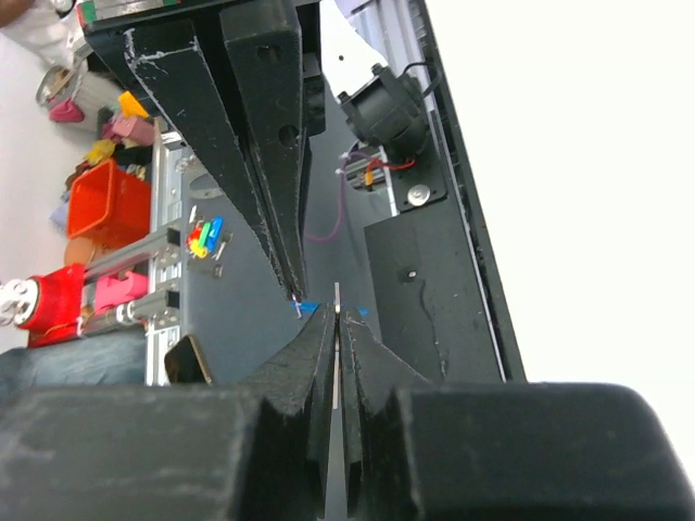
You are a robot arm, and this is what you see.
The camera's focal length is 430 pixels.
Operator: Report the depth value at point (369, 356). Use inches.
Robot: 3.7 inches
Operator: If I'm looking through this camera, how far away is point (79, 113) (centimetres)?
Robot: 231.0 centimetres
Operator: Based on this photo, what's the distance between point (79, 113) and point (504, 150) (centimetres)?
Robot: 251.4 centimetres
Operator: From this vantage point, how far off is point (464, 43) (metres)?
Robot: 0.600 metres
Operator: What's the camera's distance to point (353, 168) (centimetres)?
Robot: 63.1 centimetres
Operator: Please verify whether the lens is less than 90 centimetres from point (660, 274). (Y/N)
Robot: Y
